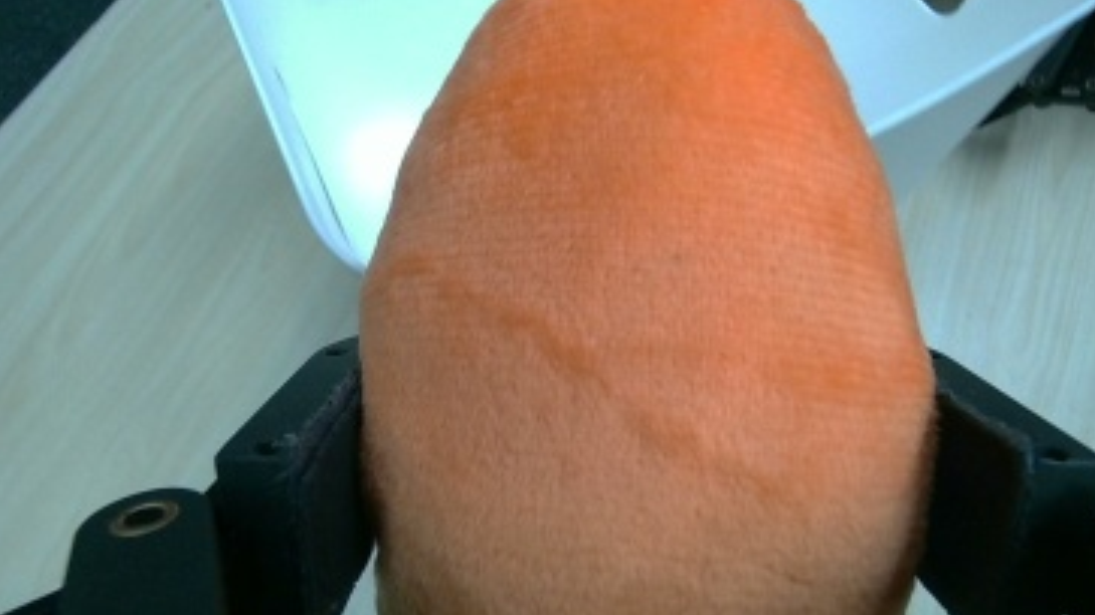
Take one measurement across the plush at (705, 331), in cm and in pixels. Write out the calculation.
True span ≈ 6.4 cm
Endpoints: (360, 331), (918, 331)
Apparent span = 918 - 360 = 558 px
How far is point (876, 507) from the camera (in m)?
0.068
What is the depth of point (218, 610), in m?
0.053
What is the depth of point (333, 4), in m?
0.268
